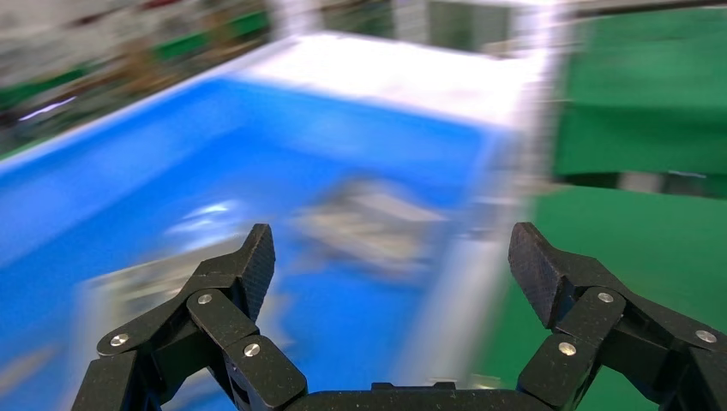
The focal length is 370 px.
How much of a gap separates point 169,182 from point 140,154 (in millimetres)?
39

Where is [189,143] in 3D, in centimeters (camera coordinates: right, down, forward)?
(-19.9, -7.6, 42.1)

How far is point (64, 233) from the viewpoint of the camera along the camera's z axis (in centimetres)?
33.7

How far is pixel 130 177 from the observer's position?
0.38 m

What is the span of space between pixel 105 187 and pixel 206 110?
0.13 meters

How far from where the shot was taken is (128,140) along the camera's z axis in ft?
1.19

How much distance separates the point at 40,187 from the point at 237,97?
21.3 cm

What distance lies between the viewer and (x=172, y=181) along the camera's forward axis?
15.60 inches

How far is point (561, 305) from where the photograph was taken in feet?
0.39

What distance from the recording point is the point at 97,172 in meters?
0.35

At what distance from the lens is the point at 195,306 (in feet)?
0.34

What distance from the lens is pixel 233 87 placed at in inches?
17.19

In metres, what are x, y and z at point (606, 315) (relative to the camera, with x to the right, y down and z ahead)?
(0.063, 0.027, 0.096)

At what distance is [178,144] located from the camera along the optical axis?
1.346 feet

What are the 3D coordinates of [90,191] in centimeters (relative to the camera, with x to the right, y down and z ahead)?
(-25.7, -1.8, 34.6)
